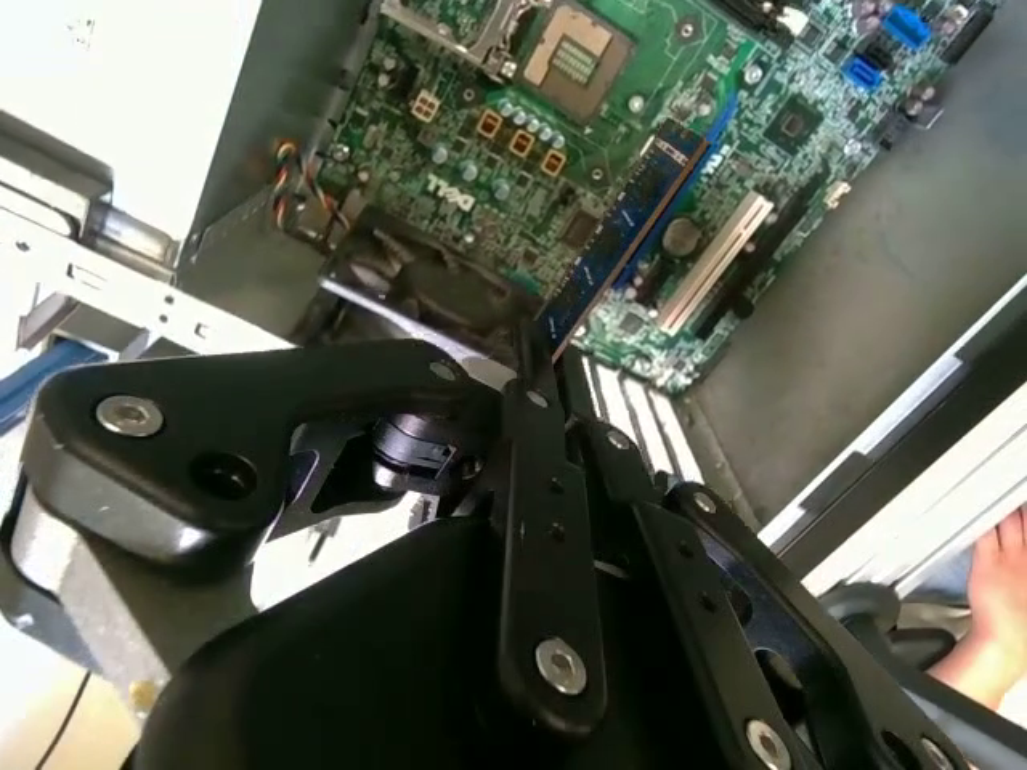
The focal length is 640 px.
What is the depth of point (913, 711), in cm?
8.5
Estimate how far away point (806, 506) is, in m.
0.244
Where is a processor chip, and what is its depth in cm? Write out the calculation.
Position in the image: (580, 55)
Endpoints: (540, 40), (612, 82)
Size in the image = sqrt((612 - 540)^2 + (82 - 40)^2) = 83 px
True size: about 3.9 cm
Distance from the camera = focal length * true size / size in the image = 640 * 3.9 / 83 = 30.1 cm
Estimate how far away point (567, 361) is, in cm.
14.7
